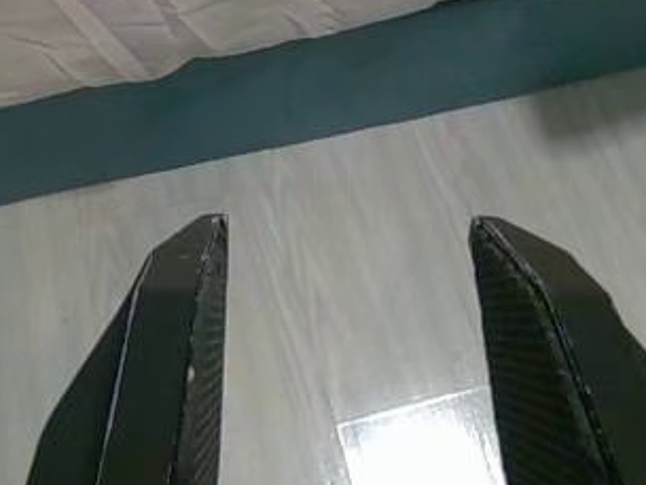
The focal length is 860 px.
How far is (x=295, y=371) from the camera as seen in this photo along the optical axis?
30.60 inches

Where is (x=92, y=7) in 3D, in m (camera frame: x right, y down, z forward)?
(-0.174, -0.176, 0.619)

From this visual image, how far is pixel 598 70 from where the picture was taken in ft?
3.130

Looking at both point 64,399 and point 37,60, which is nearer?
point 64,399

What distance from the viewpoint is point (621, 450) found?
7.5 centimetres

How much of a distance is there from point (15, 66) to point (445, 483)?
1.598ft

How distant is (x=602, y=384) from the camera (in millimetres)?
80

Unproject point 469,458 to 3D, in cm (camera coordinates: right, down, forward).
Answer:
(12.1, 17.8, 75.2)

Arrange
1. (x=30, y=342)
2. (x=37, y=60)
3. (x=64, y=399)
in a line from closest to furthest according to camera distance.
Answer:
(x=64, y=399)
(x=37, y=60)
(x=30, y=342)

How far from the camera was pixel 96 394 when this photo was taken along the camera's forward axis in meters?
0.079

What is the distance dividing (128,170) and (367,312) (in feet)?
0.902

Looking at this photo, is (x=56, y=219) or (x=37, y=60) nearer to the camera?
(x=37, y=60)

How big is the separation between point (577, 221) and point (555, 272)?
80.7cm

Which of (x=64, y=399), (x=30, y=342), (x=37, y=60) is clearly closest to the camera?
(x=64, y=399)

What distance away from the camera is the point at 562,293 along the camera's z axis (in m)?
0.091

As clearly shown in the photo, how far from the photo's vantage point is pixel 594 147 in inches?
35.87

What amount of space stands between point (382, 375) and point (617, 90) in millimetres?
431

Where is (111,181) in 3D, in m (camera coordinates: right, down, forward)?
(-0.213, -0.062, 0.851)

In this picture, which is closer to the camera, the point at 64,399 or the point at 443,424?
the point at 64,399

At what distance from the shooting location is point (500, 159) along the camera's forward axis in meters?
0.896

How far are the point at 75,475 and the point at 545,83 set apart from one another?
93.0 cm

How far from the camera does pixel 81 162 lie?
2.679 ft

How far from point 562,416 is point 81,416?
44 mm
